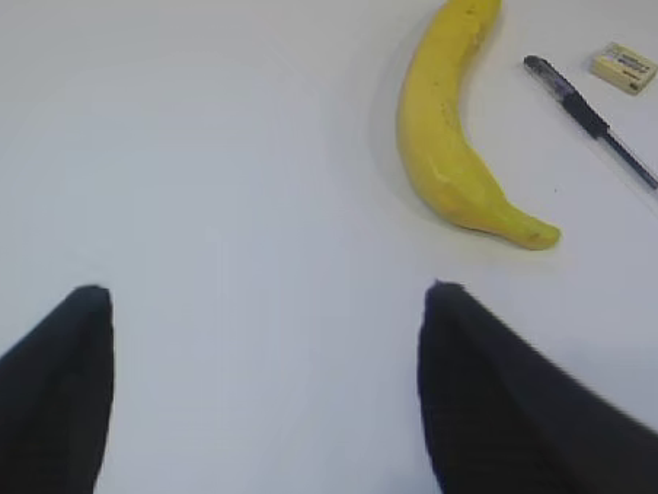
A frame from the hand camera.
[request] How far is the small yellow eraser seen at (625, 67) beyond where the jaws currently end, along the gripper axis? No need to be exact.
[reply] ~33 cm
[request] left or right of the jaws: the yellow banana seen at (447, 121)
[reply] Right
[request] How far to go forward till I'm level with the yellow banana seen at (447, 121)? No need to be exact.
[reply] ~27 cm
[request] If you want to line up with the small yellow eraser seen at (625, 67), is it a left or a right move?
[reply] Right
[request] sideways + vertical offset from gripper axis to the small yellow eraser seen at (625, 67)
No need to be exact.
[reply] Right 22 cm and down 4 cm
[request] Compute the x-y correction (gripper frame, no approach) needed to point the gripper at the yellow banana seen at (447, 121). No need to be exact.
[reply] Right 10 cm and down 5 cm
